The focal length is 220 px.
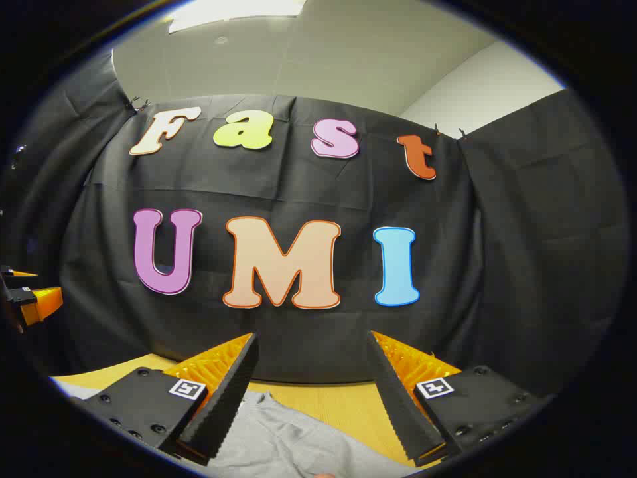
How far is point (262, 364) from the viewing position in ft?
1.912

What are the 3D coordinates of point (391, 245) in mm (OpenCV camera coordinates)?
(268, 28, 747)

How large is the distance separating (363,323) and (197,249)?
2.024ft

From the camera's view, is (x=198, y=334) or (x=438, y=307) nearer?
(x=198, y=334)

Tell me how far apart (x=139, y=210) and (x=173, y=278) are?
1.115 ft

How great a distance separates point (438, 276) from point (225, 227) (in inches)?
31.70

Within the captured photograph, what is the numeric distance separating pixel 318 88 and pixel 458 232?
2.837 m

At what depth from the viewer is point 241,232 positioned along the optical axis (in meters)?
0.657

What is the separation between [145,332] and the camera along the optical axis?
54.0 cm

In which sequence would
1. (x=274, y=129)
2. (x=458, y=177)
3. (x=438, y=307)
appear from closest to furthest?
(x=438, y=307), (x=274, y=129), (x=458, y=177)

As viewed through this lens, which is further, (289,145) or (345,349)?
(289,145)

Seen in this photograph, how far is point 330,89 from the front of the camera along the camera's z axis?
2329 millimetres

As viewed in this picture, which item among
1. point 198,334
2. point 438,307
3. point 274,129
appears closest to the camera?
point 198,334

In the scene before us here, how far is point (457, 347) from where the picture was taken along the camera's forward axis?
641 millimetres

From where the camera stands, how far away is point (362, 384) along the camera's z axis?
1.884 ft

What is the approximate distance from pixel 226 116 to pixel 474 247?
1.333m

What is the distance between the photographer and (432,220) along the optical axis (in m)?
0.828

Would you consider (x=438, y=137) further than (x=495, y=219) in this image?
Yes

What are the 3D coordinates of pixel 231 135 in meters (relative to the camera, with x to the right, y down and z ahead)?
(-0.366, -0.503, 0.749)

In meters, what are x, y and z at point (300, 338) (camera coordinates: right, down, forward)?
(-0.055, 0.364, 0.615)

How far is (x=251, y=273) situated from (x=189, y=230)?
0.266 m

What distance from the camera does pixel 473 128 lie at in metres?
1.309
